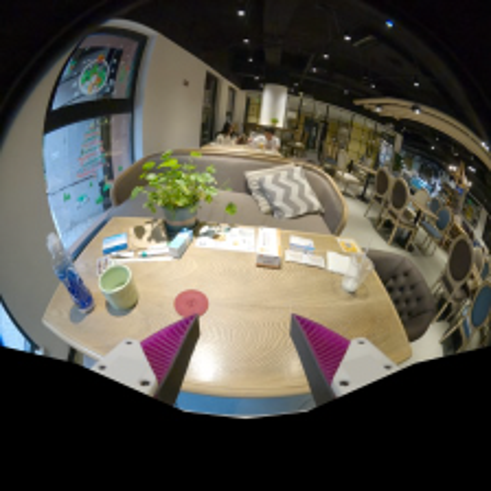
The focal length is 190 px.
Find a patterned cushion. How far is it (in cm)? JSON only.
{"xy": [286, 189], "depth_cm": 136.9}
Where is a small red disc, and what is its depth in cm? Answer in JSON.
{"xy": [191, 301], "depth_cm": 47.0}
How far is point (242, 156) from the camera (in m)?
1.563
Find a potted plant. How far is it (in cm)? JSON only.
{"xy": [176, 191], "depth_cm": 58.7}
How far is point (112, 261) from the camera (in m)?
0.533
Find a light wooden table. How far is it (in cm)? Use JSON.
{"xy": [253, 297], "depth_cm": 50.7}
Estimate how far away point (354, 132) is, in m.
4.789
